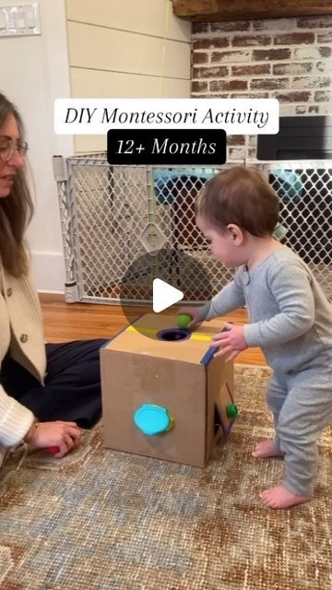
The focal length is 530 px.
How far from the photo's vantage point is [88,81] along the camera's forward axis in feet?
6.31

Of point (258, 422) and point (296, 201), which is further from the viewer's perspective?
point (296, 201)

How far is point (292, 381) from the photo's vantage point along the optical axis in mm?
861

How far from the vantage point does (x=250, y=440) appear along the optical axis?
104 centimetres

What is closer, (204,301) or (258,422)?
(258,422)

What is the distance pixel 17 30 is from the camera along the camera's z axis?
180 cm

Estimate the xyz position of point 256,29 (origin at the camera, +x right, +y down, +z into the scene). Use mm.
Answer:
(400, -1171, 2322)

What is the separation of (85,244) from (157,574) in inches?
53.7

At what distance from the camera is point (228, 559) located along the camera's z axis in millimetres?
750

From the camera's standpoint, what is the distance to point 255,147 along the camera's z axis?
8.07ft

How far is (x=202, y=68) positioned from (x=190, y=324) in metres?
1.79

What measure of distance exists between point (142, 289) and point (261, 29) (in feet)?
4.31

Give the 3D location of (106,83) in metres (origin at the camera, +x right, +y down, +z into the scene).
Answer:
(-0.23, -0.81, 2.03)

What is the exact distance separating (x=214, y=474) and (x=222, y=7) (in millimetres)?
1966

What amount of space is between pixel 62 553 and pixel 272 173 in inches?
52.2

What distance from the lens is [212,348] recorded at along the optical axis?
0.95m

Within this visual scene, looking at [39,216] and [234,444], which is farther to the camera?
[39,216]

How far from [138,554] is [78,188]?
4.47 feet

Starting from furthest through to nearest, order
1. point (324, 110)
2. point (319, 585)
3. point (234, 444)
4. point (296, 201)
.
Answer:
point (324, 110)
point (296, 201)
point (234, 444)
point (319, 585)

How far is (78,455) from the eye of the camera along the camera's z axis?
3.29 feet

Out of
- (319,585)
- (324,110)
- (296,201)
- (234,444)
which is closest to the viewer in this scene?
(319,585)

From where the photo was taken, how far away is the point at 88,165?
182 centimetres

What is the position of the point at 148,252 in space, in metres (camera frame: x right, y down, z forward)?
(-0.06, -0.16, 1.91)
